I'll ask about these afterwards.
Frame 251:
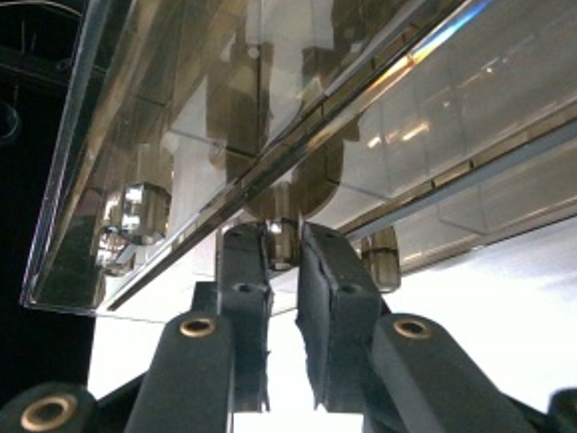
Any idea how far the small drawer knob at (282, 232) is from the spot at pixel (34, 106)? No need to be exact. 1.55 m
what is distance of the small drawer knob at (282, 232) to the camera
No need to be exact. 0.09 m
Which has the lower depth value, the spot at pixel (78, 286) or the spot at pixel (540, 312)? the spot at pixel (540, 312)
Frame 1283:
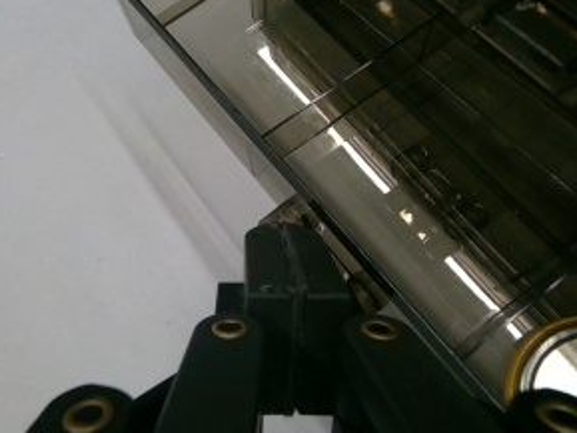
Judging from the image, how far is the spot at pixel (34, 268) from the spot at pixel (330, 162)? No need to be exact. 0.12 m
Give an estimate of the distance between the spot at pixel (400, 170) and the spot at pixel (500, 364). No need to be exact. 0.07 m
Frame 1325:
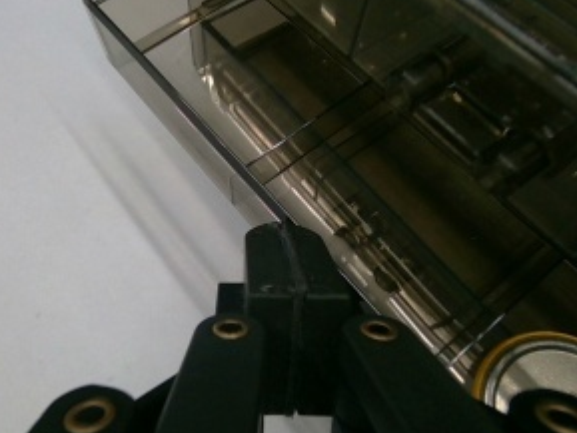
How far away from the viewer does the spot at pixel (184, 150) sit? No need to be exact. 0.18 m
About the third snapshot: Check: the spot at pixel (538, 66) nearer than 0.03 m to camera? no
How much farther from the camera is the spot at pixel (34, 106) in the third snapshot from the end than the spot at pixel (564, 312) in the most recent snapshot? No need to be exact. 1.19 m
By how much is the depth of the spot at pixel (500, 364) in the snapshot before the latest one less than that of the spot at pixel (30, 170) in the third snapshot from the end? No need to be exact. 1.13 m
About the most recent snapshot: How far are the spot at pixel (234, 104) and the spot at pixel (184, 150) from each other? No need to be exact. 0.03 m
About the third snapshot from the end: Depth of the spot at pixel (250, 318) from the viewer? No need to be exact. 0.07 m
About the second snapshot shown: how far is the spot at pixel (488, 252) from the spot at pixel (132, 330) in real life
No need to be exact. 0.13 m
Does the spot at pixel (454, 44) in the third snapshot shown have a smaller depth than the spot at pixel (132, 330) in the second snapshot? yes
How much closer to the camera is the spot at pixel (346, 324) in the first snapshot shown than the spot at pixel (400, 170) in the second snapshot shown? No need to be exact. 0.10 m
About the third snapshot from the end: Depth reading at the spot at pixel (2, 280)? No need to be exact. 1.10 m
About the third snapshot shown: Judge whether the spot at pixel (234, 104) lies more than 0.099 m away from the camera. yes
